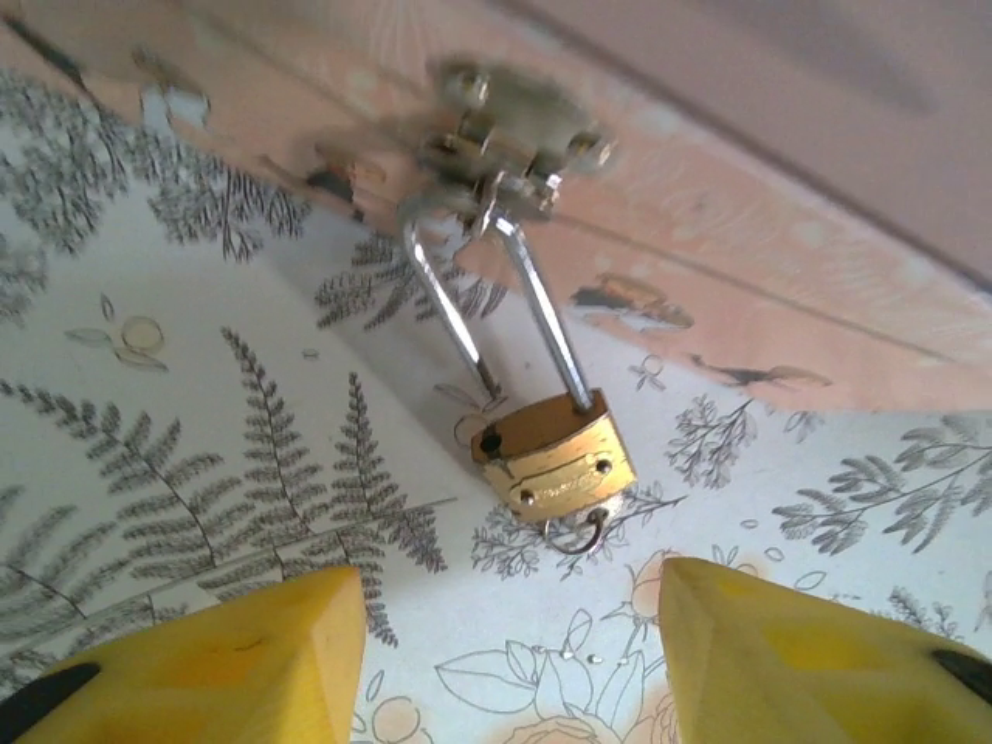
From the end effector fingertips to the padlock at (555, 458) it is 3cm.
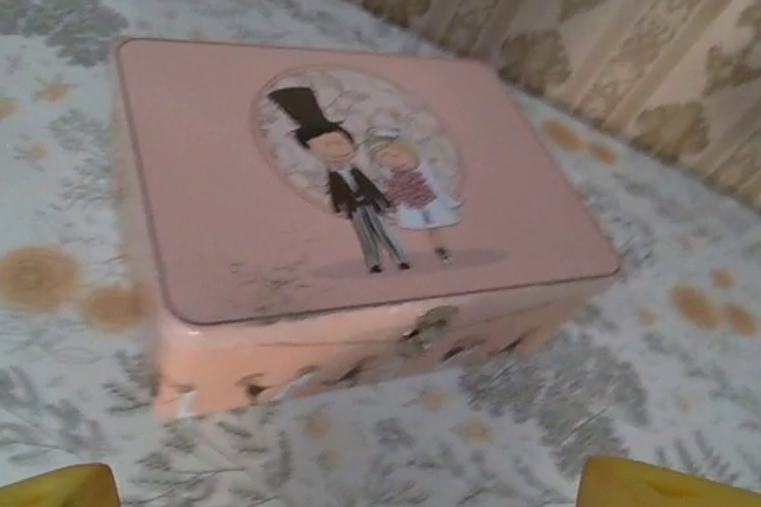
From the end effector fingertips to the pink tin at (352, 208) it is 22cm.
